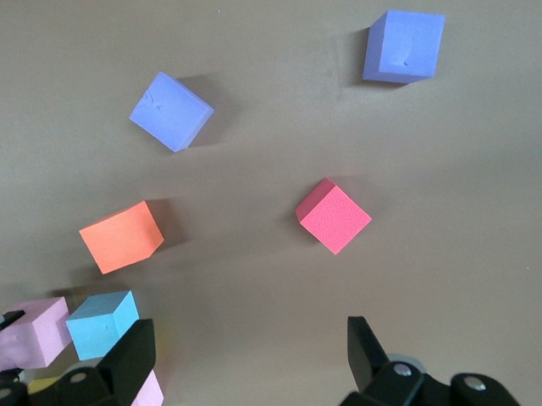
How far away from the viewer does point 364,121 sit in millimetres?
409

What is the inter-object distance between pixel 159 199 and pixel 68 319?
0.616 feet

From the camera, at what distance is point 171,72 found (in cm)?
39.1

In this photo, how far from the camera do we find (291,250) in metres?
0.450

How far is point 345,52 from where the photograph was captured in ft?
1.276

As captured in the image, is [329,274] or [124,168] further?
[329,274]

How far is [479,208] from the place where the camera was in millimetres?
440

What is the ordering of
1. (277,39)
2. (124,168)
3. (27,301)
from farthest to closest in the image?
(27,301)
(124,168)
(277,39)

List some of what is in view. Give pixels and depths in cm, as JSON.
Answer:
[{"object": "orange block", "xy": [121, 237], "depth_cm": 37.9}]

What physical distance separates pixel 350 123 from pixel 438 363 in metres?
0.390

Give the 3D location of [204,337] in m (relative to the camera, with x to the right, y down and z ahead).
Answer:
(-0.101, 0.197, 0.481)

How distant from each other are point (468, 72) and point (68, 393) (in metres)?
0.478

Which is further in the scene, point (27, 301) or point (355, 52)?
point (27, 301)

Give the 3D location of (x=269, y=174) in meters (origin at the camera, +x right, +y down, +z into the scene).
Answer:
(-0.004, -0.038, 0.424)

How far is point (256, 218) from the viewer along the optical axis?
0.438 metres

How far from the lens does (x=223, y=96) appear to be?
1.310ft

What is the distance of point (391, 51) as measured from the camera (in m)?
0.336

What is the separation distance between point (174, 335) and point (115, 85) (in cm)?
35.0
